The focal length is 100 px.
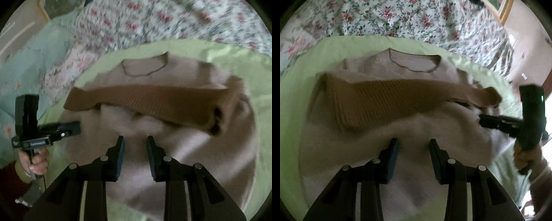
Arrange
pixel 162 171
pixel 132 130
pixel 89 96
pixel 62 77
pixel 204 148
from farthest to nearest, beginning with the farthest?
pixel 62 77 → pixel 89 96 → pixel 132 130 → pixel 204 148 → pixel 162 171

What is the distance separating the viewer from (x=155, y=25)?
0.894ft

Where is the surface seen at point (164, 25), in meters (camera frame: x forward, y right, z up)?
(0.258, 0.101, 0.300)

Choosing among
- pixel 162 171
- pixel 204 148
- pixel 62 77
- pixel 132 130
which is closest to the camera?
pixel 162 171

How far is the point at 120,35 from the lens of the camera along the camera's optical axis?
0.372 metres

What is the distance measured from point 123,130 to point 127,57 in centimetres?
31.0

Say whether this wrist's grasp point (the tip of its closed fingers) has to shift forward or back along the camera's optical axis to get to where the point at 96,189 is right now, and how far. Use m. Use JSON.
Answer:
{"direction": "back", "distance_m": 0.082}

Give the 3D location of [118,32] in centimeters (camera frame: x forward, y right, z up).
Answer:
(35.0, -7.3, 34.5)

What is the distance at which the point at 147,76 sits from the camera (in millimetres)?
240

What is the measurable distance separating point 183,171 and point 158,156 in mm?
26

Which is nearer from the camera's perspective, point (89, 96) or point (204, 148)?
point (204, 148)

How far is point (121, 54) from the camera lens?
0.382 metres

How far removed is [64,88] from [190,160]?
24.80 inches

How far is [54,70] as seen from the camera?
0.445m

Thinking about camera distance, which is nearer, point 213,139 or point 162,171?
point 162,171

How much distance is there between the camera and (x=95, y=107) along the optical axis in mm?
194

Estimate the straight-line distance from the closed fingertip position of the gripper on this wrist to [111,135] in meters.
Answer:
0.038

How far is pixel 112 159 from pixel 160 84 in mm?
177

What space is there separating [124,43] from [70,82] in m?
0.356

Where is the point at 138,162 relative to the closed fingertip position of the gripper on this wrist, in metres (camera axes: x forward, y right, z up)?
(-0.014, 0.003, -0.025)

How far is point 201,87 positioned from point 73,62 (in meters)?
0.605

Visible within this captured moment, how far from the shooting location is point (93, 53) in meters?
0.509

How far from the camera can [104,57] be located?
45.6 cm

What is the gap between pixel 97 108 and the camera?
0.192 meters

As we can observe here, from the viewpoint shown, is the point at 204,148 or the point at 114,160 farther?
the point at 204,148

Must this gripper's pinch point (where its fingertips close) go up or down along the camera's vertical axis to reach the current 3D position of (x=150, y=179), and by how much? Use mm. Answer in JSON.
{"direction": "down", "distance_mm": 44}

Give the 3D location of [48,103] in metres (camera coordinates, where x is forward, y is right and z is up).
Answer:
(0.493, -0.555, 0.055)
